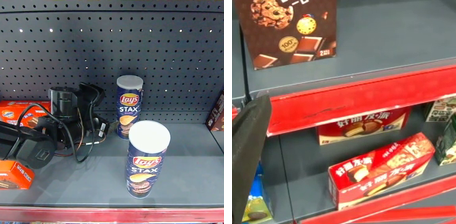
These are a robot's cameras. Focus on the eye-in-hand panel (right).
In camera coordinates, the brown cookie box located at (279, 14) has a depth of 9.8 inches.
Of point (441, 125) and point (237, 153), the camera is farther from point (441, 125).
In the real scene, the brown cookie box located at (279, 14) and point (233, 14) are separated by 5.5 inches, point to point.
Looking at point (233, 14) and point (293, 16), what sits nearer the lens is point (293, 16).
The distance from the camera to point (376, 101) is 12.2 inches.
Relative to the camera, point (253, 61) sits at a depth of 10.9 inches.
